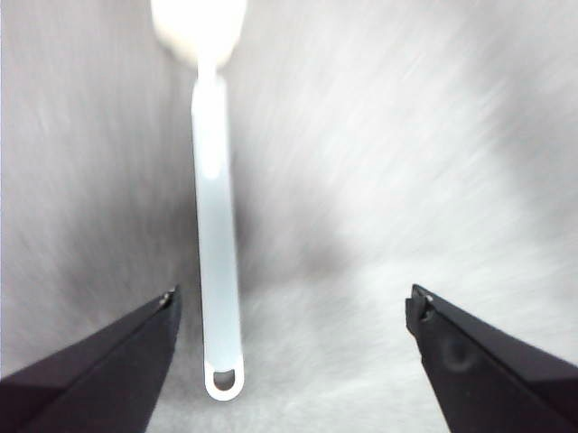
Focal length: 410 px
From the viewpoint of this photo, the brush handle at (x=218, y=253) is 231 millimetres away.
Pixel (x=516, y=217) appears at a camera distance of 310 millimetres.
The scene depth at pixel (x=218, y=391) is 207 millimetres.
How much farther pixel (x=388, y=65) is than pixel (x=30, y=235) from the camera: 116 millimetres.
